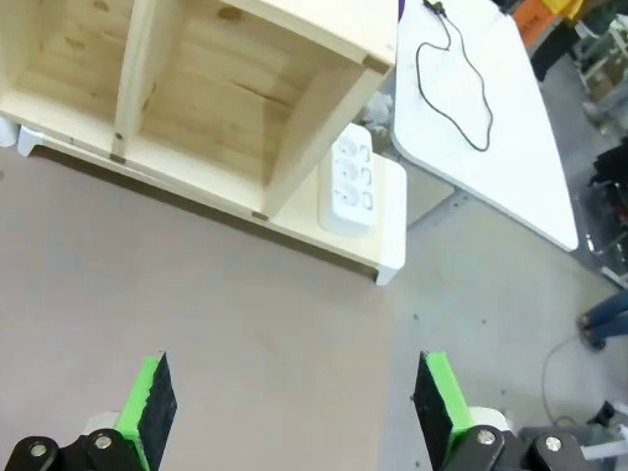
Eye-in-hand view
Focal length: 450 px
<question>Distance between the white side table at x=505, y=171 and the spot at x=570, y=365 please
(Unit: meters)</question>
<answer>The distance is about 1.820 m.</answer>
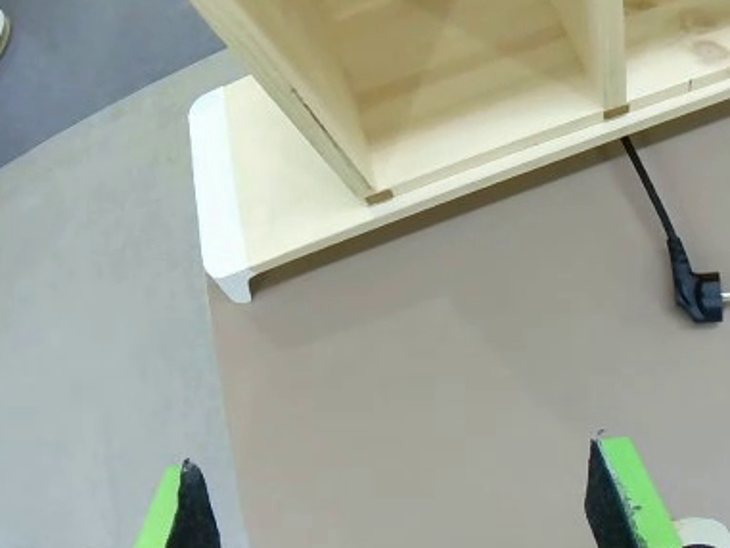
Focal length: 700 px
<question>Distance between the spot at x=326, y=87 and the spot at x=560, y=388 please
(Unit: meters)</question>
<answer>The distance is about 0.273 m.</answer>
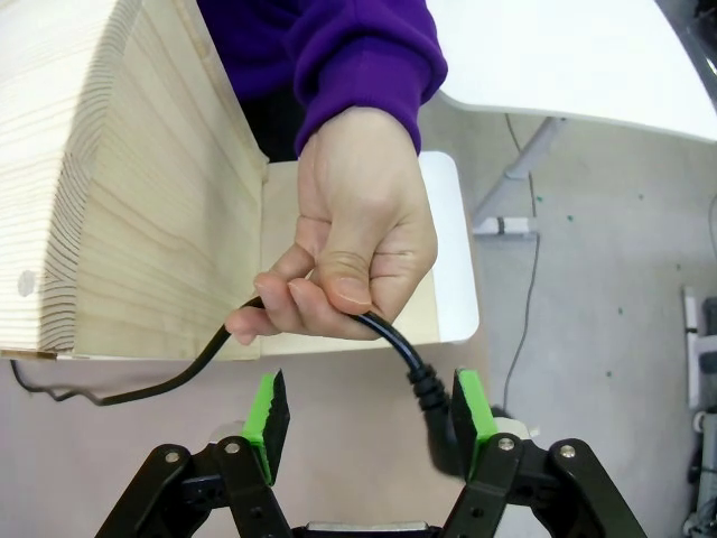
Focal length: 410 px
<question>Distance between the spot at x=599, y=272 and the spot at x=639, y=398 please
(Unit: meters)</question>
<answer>The distance is about 0.533 m.</answer>
